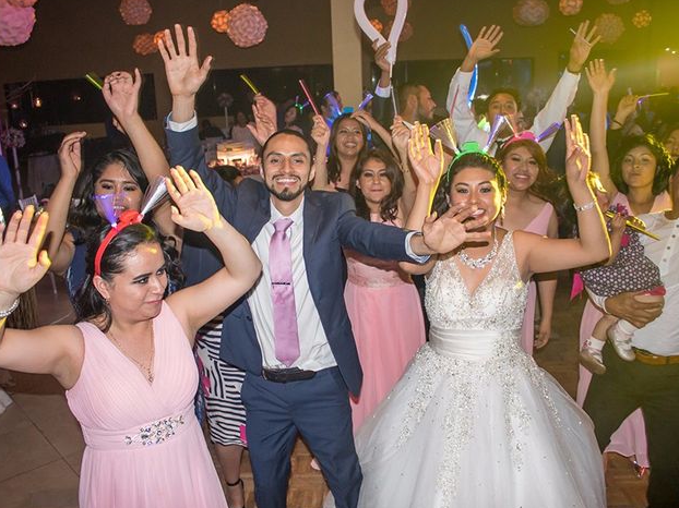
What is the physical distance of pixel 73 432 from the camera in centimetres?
409

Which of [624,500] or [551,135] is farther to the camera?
[551,135]

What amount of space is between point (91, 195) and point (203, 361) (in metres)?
1.00

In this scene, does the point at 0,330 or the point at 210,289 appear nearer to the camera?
the point at 0,330

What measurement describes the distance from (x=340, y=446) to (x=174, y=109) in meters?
1.59

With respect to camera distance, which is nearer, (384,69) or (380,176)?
(380,176)

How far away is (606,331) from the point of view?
2.89m

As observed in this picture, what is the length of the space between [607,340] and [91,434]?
7.63 ft

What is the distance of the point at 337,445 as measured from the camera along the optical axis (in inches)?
101

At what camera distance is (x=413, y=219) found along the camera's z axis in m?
2.40

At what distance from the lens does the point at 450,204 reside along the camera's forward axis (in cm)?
256

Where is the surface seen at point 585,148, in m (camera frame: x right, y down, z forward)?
(0.99, -0.42, 2.39)

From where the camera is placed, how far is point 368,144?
4.44 metres

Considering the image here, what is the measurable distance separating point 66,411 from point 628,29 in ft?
41.5

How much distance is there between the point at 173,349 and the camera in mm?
2037

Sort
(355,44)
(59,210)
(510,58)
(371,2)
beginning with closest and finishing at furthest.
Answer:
(59,210)
(355,44)
(371,2)
(510,58)

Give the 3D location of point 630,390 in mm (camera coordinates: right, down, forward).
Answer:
(1344, 633, 2753)

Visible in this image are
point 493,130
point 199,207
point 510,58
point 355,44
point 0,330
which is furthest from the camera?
point 510,58

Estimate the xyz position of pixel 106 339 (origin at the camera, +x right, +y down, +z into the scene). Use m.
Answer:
(-0.77, 0.28, 1.95)

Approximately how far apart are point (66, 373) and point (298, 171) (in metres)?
1.25

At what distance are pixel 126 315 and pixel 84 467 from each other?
0.54 m

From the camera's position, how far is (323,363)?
261 cm

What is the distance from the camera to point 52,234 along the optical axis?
270cm
